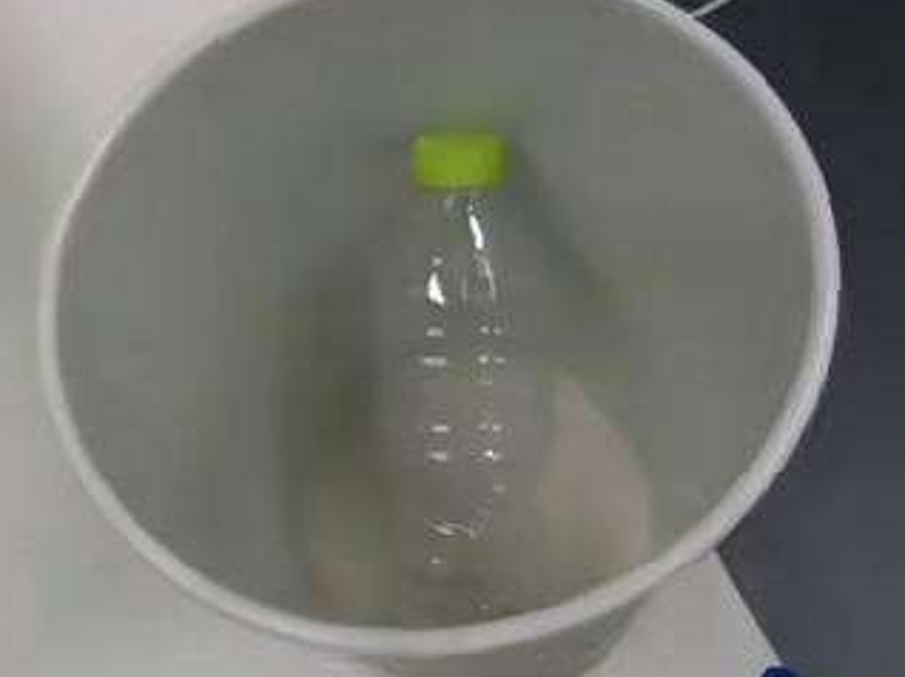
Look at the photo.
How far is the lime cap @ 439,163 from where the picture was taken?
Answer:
About 36.7 centimeters
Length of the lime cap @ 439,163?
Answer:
About 3.0 centimeters
